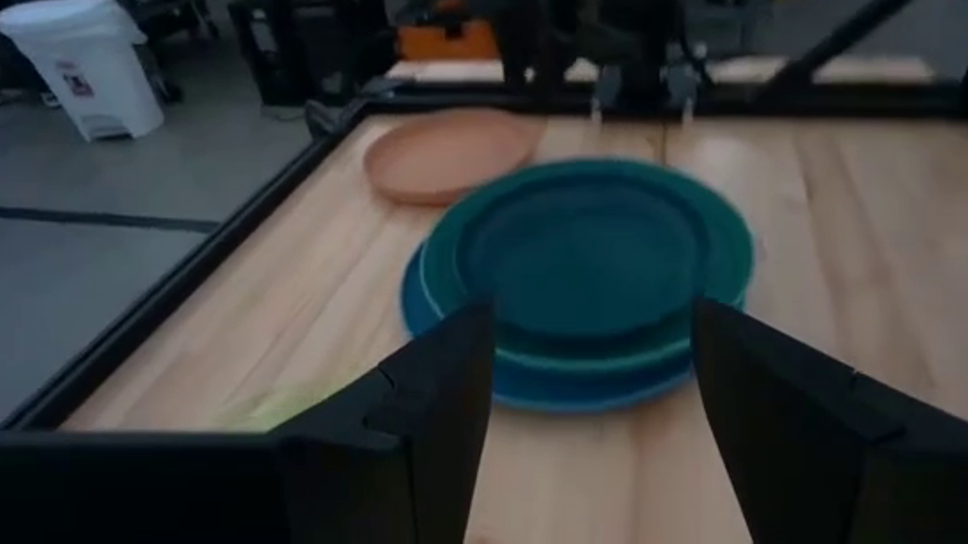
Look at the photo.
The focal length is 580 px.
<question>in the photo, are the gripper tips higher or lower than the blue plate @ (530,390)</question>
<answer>Higher</answer>
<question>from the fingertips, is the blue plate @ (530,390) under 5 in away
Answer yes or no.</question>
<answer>No</answer>
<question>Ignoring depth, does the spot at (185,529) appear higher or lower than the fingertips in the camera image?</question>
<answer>Lower</answer>
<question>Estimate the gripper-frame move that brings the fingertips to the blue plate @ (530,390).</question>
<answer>Left by 1.0 in / down by 6.5 in / forward by 8.4 in</answer>
